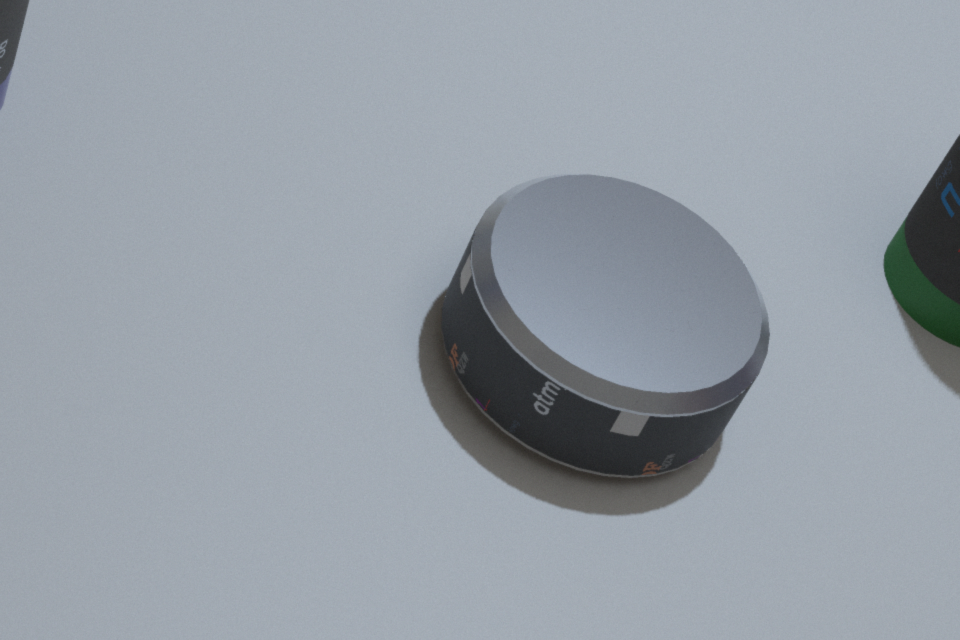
> dist the point at (892, 239) to the can at pixel (603, 325)?
About 14.7 centimetres.
> For this image, determine the depth of the can at pixel (603, 325).
About 62.0 centimetres.
> At what distance from the camera does the point at (593, 233) appear?
About 64.2 centimetres.
> the depth at the point at (479, 285)?
About 62.0 centimetres.
> depth from camera for the point at (554, 273)
About 62.7 centimetres.
> Tell me the distance from the camera to the point at (603, 235).
About 64.3 centimetres.
> Hey, which is nearer the camera, the point at (43, 411) or the point at (892, 239)?
The point at (43, 411).
> Camera distance of the point at (699, 272)?
About 64.6 centimetres.
